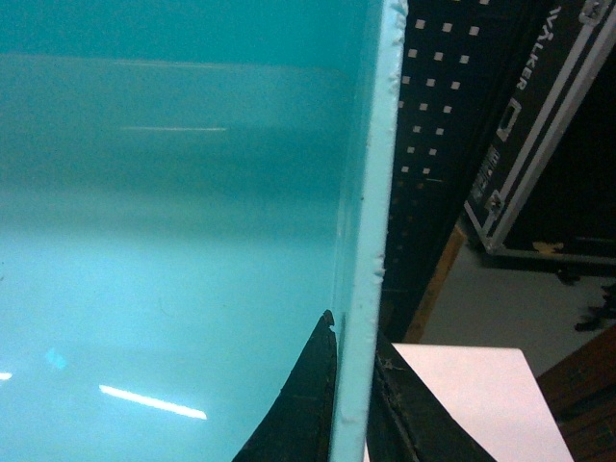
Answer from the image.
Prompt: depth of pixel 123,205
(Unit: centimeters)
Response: Around 16.7 centimetres.

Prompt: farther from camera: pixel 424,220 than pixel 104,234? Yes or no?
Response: yes

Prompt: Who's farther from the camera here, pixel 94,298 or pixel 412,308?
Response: My answer is pixel 412,308.

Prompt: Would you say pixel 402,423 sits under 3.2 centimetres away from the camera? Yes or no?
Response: no

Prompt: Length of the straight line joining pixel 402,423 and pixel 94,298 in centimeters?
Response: About 13.7 centimetres apart.

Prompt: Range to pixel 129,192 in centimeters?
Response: I'd say 16.8 centimetres.

